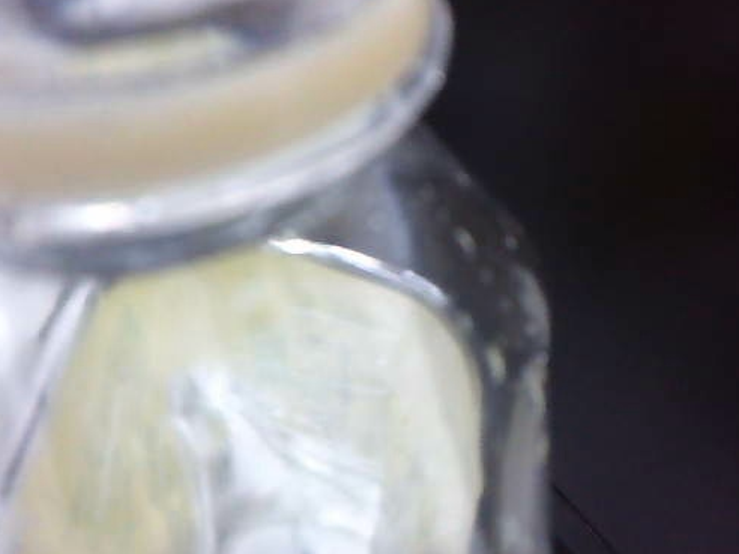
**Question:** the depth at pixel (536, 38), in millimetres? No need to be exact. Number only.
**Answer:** 212

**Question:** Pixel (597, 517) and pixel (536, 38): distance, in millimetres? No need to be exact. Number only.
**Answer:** 172

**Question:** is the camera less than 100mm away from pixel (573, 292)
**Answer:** No

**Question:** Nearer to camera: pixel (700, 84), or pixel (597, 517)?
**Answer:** pixel (700, 84)

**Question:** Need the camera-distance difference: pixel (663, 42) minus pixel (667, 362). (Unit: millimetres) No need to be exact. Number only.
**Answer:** -29

